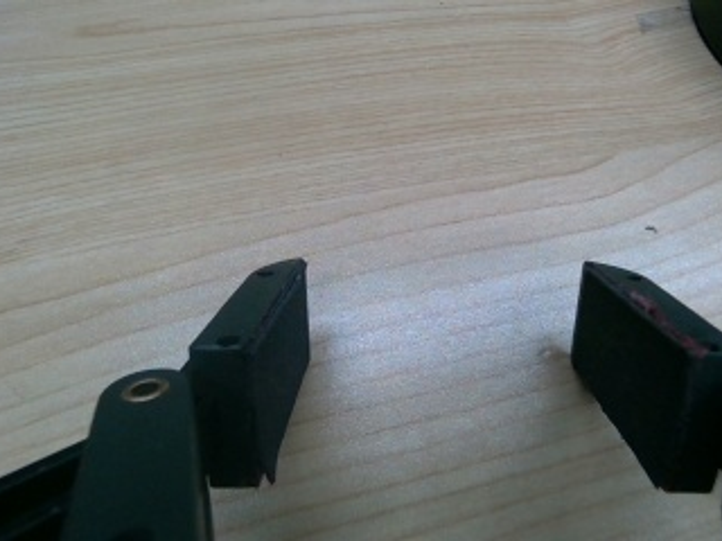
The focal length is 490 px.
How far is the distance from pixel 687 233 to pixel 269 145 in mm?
113

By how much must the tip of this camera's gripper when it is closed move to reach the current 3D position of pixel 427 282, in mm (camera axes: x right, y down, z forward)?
(-2, -5, 3)

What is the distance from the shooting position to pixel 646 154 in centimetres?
13.2

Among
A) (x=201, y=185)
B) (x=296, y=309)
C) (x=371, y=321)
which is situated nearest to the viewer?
(x=296, y=309)

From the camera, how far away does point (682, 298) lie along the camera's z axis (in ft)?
0.36

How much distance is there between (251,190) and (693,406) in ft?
0.36

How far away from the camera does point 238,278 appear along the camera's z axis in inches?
4.68

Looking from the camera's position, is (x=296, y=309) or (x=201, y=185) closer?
(x=296, y=309)

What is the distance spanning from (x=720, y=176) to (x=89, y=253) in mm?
166

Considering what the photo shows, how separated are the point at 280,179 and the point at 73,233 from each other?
2.11 inches

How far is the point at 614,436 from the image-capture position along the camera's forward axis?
95 millimetres

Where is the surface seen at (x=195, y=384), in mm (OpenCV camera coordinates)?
(-22, 15, 67)

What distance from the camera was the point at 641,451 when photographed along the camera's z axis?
0.07m

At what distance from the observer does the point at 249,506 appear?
0.09 meters

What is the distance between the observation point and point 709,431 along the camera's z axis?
0.06 meters

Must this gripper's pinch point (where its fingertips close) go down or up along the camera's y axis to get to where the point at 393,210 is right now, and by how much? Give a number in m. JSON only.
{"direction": "up", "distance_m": 0.023}

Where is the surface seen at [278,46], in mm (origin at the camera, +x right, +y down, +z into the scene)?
(-27, -74, 163)

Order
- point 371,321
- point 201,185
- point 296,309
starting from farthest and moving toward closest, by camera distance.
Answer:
point 201,185 → point 371,321 → point 296,309

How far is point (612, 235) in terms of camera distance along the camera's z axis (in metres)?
0.12

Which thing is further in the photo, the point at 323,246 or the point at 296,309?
the point at 323,246

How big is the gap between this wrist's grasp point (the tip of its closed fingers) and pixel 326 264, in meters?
0.03

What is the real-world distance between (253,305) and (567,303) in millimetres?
73

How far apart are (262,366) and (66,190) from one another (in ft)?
0.32

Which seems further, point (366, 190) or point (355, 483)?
point (366, 190)

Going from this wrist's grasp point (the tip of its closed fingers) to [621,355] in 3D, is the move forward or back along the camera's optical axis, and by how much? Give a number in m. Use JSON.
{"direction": "back", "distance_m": 0.037}

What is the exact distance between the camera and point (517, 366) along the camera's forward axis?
4.09 inches

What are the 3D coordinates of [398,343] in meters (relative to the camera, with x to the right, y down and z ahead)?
(0.008, 0.016, 0.108)
